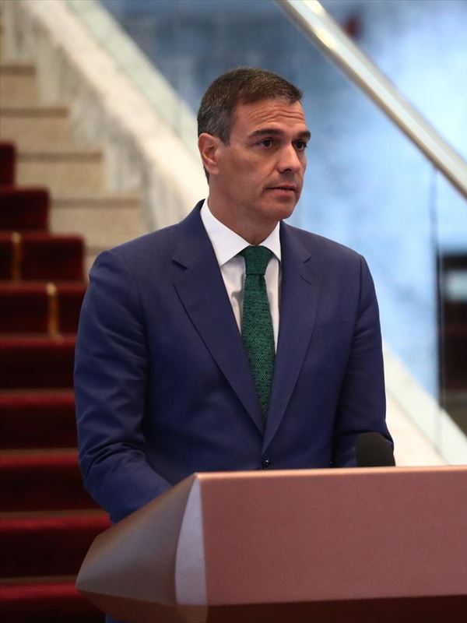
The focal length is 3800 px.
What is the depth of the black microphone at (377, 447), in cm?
550.3
